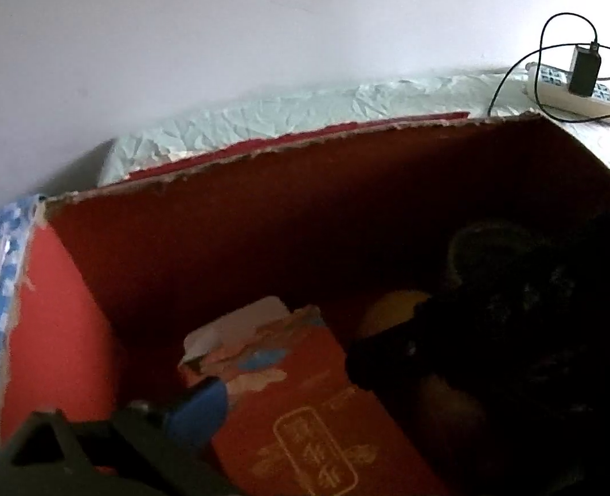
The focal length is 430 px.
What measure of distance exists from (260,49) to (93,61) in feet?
0.71

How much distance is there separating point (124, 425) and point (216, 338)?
13.7 cm

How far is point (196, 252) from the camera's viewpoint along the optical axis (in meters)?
0.23

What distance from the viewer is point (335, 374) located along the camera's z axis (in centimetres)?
19.8

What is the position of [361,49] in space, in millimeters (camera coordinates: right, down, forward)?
(70, -275, 541)

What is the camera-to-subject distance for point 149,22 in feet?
1.47

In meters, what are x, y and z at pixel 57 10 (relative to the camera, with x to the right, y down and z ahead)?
(-0.312, -0.290, 0.396)

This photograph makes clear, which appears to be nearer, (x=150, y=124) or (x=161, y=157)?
(x=161, y=157)

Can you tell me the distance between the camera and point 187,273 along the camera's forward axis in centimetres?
23.8

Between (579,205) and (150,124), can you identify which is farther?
(150,124)

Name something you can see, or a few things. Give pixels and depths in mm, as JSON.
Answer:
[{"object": "black plug", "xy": [578, 87], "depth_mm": 468}]

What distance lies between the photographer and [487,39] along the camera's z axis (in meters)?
0.56

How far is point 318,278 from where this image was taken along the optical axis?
0.27m

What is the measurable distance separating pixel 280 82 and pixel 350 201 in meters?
0.38

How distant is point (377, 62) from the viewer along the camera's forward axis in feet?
1.84

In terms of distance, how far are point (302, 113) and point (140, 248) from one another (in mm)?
351

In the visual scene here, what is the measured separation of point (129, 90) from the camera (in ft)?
1.63

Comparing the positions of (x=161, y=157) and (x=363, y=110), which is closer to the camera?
(x=161, y=157)
